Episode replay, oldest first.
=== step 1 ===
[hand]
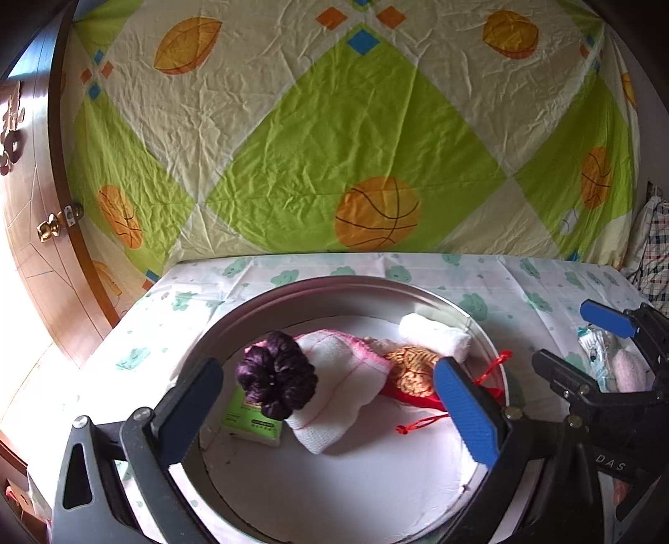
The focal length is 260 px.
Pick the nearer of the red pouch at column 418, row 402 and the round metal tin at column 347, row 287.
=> The red pouch
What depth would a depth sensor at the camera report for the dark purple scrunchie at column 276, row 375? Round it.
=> Approx. 0.16 m
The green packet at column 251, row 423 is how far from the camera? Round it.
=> Approx. 0.18 m
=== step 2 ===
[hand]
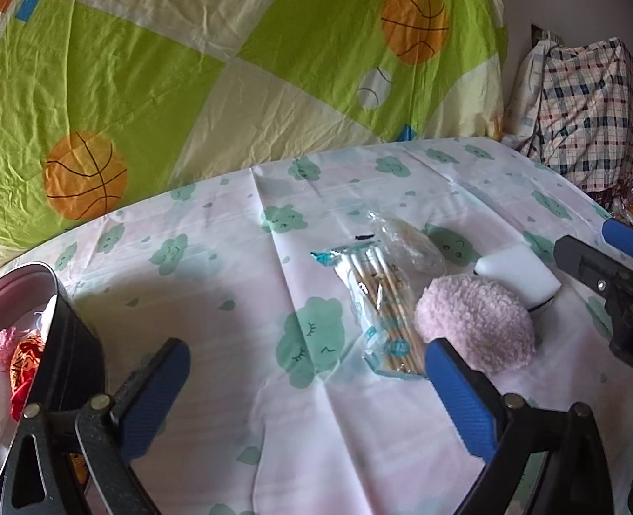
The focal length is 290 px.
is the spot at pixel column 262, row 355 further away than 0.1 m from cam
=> Yes
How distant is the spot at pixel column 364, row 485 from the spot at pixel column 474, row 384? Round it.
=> Approx. 0.09 m
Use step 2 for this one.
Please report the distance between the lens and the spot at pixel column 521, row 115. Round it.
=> Approx. 0.44 m
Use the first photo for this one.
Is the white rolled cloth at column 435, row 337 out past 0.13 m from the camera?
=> Yes
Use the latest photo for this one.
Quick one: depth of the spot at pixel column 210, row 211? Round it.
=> Approx. 0.32 m
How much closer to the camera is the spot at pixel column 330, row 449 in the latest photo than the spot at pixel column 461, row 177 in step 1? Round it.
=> 0.22 m
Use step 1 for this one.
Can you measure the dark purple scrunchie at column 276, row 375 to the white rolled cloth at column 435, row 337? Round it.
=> Approx. 0.15 m
